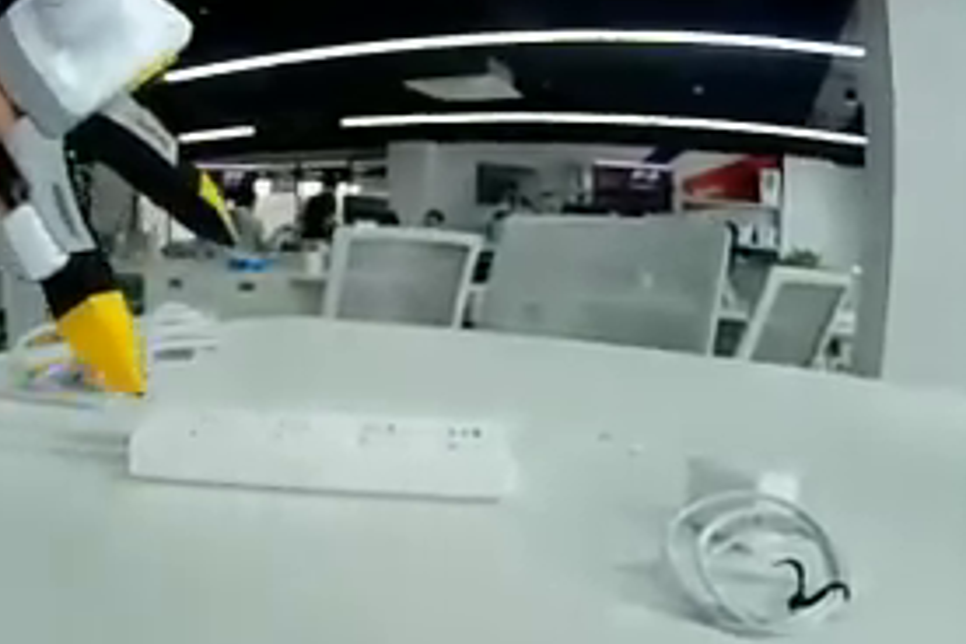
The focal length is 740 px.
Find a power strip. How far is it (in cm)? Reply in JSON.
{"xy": [187, 446], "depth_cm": 37.9}
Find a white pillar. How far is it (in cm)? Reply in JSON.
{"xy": [957, 8], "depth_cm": 165.7}
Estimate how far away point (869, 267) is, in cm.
230.8
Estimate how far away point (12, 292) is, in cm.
357.2
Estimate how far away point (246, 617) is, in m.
0.25
